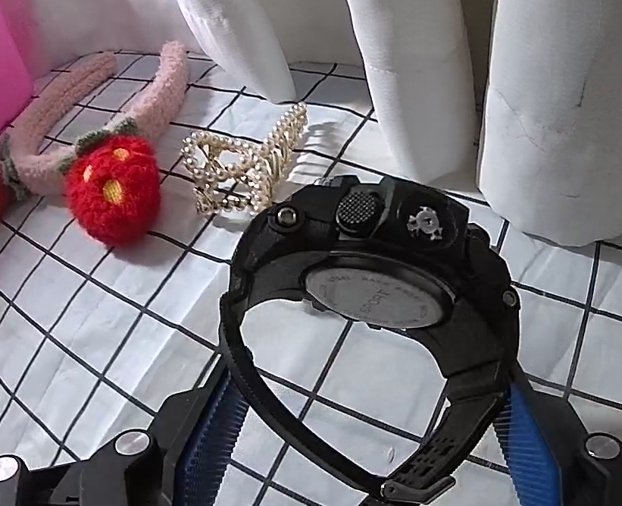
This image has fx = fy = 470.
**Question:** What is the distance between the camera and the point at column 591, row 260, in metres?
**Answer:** 0.188 m

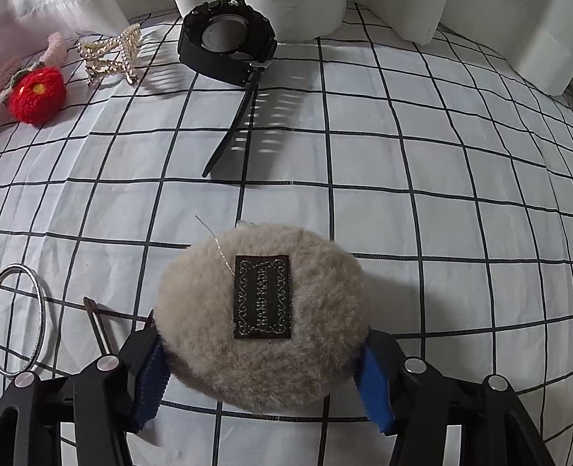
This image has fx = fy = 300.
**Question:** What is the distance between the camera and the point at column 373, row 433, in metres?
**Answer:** 0.112 m

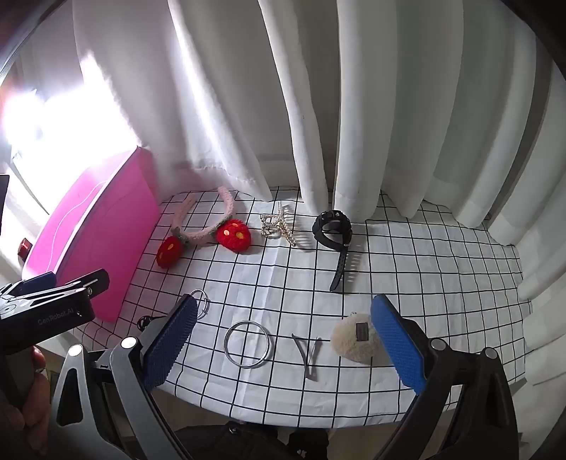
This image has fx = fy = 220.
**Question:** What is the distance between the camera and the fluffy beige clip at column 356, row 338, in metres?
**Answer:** 0.251 m

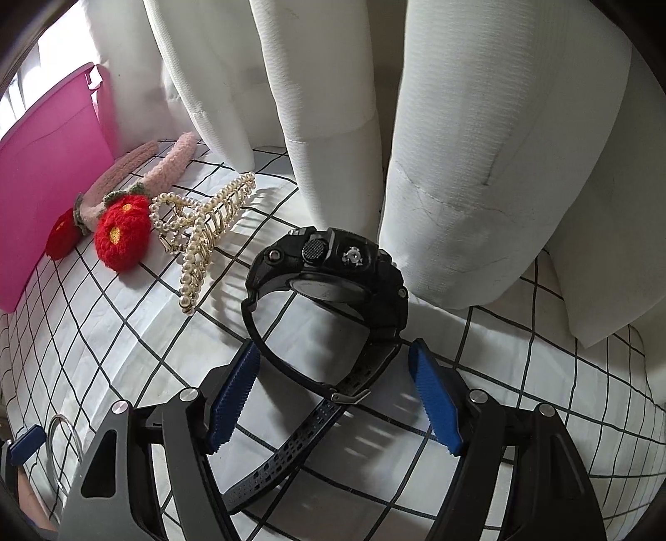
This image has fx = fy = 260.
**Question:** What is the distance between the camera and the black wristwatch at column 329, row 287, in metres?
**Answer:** 0.099 m

